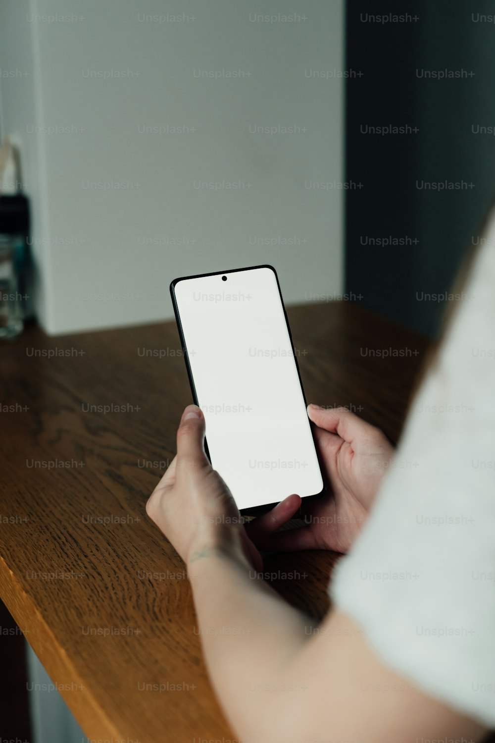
The real-world length of the smartphone comes to approximately 16 cm.
From where the picture was taken, the smartphone is about 75 cm away.
A grasp on the smartphone requires a jaw opening of about 7 cm.
